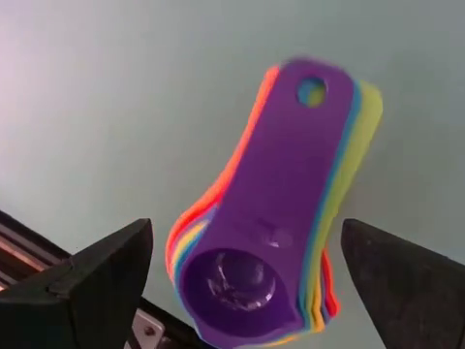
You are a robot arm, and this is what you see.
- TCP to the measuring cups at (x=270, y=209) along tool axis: 0.9 inches
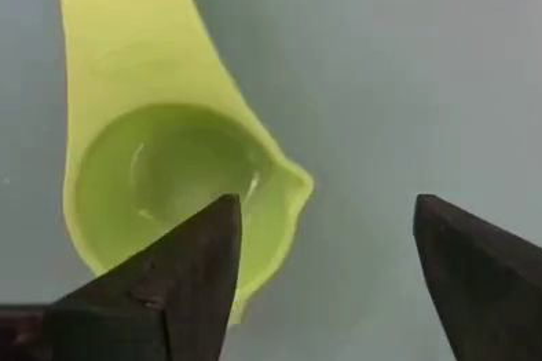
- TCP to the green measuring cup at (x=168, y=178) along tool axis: 2.1 inches
